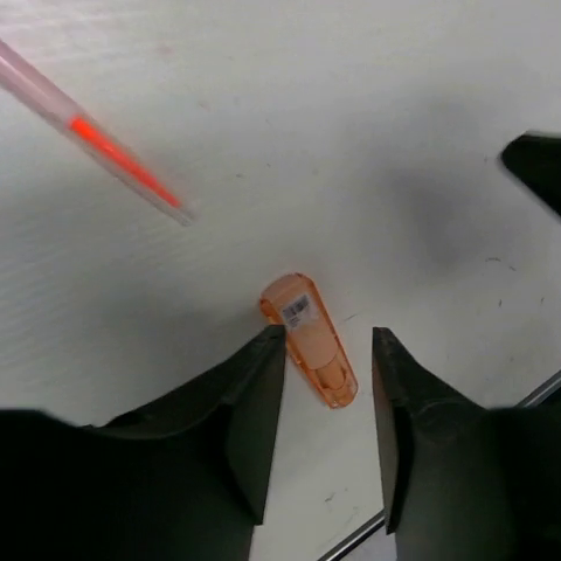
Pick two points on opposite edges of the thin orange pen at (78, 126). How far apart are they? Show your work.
Real span ≈ 1.0 cm
Edges: (70, 138), (89, 114)
Span in pixels = √((89 - 70)² + (138 - 114)²) = 31 px
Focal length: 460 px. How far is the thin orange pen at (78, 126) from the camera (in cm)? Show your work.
Distance = focal length · real span / span in pixels = 460 · 1.0 / 31 = 14.8 cm
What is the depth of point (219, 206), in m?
0.192
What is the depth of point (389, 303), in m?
0.263
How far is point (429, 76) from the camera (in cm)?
23.3
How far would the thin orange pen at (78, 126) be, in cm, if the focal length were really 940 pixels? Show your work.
Distance = focal length · real span / span in pixels = 940 · 1.0 / 31 = 30.3 cm
